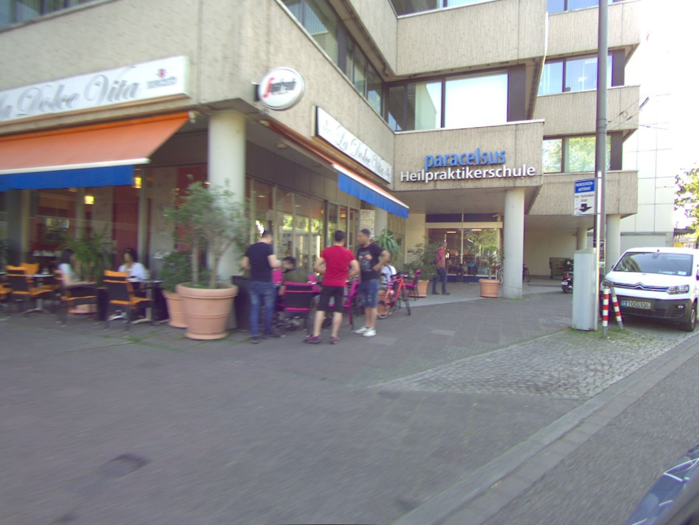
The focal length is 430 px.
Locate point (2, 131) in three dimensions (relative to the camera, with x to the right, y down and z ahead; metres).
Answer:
(-6.98, -2.53, 8.39)

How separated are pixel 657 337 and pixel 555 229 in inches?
1174

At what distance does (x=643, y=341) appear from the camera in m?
8.04

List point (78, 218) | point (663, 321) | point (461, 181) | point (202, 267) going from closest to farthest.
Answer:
point (202, 267)
point (78, 218)
point (663, 321)
point (461, 181)

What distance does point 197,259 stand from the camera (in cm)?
693

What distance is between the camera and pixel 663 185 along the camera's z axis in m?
33.1

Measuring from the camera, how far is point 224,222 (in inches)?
271

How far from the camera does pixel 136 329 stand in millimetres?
6733

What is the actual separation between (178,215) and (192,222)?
68 cm

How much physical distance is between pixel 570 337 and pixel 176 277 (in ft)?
23.1

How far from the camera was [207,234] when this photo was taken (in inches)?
257

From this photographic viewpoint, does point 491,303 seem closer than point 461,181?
Yes

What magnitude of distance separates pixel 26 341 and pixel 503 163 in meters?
13.2

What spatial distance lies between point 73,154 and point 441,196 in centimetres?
1324

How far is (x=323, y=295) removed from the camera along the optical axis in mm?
6859

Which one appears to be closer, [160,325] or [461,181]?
[160,325]

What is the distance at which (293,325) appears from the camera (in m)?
7.44

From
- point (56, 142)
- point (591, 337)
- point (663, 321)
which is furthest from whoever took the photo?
point (663, 321)

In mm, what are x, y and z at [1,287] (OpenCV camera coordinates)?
(-6660, 456, 7993)

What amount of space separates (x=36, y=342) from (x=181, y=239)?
243cm

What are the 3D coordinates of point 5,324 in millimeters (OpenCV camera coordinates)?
(-5546, 965, 6756)

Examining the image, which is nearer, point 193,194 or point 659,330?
point 193,194

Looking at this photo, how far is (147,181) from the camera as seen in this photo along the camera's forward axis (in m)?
10.5
